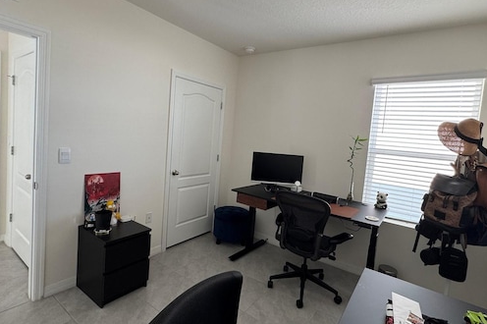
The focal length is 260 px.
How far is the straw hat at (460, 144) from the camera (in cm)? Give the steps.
Edges: (437, 134), (481, 134)
Physical size ≈ 33.3 cm
Size in pixels = 481 − 437 = 44 px
Depth = focal length × physical size / size in pixels = 260 × 33.3 / 44 = 196.8 cm
